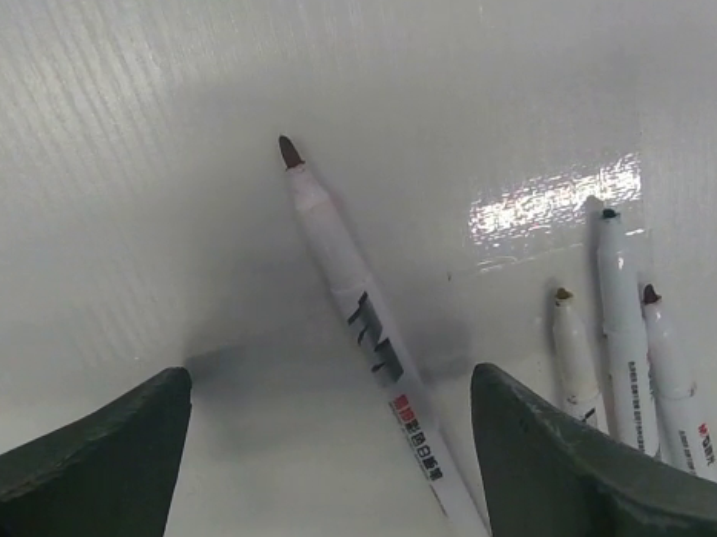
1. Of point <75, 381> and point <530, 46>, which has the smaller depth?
point <530, 46>
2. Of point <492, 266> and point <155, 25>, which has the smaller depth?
point <155, 25>
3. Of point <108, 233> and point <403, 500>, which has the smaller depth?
point <108, 233>
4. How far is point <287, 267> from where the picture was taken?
0.139 meters
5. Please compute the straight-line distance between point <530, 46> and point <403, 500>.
0.124 meters
